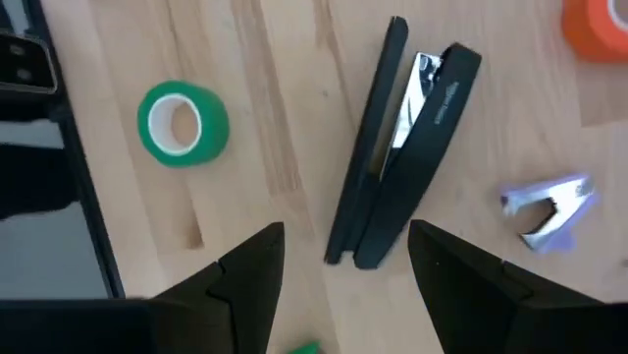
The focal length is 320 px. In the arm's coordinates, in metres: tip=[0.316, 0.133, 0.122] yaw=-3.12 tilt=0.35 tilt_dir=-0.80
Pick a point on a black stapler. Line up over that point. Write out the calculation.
Black stapler: pixel (383, 193)
Going straight down, the gripper lands at: (368, 193)
Error right in the picture ≈ 0.009 m
Error up in the picture ≈ 0.001 m
Picture right, in the arm's axes = (cos(yaw), sin(yaw)) = (cos(-3.12), sin(-3.12)) = (-1.000, -0.022)
Picture up, in the arm's axes = (-sin(yaw), cos(yaw)) = (0.022, -1.000)
Move = error right · picture right + error up · picture up = 0.009 · (-1.000, -0.022) + 0.001 · (0.022, -1.000) = (-0.009, -0.001) m
Goal = tip + move = (0.316, 0.133) + (-0.009, -0.001) = (0.307, 0.132) m
Distance to move = √((-0.009)² + (-0.001)²) = 0.009 m
Lined up before moving (within 0.02 m)? 0.009 < 0.02, so yes
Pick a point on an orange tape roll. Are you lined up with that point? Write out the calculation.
Orange tape roll: pixel (594, 18)
Going straight down, the gripper lands at: (368, 193)
Error right in the picture ≈ 0.119 m
Error up in the picture ≈ 0.099 m
Picture right, in the arm's axes = (cos(yaw), sin(yaw)) = (cos(-3.12), sin(-3.12)) = (-1.000, -0.022)
Picture up, in the arm's axes = (-sin(yaw), cos(yaw)) = (0.022, -1.000)
Move = error right · picture right + error up · picture up = 0.119 · (-1.000, -0.022) + 0.099 · (0.022, -1.000) = (-0.117, -0.102) m
Goal = tip + move = (0.316, 0.133) + (-0.117, -0.102) = (0.199, 0.031) m
Distance to move = √((-0.117)² + (-0.102)²) = 0.155 m
Lined up (within 0.02 m)? 0.155 ≥ 0.02, so no
